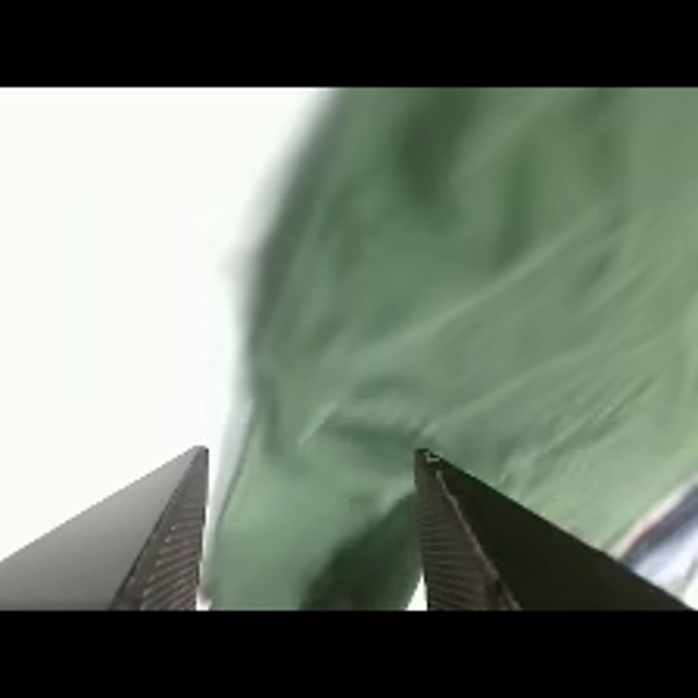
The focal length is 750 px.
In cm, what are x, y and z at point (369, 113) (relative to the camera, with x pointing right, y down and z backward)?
(1.1, -6.4, -19.2)

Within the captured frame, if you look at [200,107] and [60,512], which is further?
[60,512]

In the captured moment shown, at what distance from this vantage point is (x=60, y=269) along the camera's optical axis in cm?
17.3

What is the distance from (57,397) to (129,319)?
0.03 m

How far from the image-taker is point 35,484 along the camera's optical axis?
21.4cm

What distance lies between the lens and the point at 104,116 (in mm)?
155

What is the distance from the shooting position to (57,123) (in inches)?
5.91

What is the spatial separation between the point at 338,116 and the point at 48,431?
11.4cm

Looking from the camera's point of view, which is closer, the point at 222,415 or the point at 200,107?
the point at 200,107

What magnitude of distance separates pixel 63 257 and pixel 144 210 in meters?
0.02

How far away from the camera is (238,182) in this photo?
183mm

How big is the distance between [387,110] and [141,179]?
6.8 centimetres

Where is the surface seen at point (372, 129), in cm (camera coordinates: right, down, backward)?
(1.2, -6.1, -19.6)

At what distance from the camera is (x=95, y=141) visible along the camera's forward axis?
0.16 meters

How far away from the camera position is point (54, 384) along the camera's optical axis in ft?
0.64

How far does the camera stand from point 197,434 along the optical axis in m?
0.24

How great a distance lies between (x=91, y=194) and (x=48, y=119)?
20mm

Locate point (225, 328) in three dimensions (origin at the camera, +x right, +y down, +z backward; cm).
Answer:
(-2.8, -0.9, -21.5)

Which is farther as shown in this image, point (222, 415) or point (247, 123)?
point (222, 415)

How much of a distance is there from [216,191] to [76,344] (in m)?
0.05

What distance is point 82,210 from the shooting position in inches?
6.52
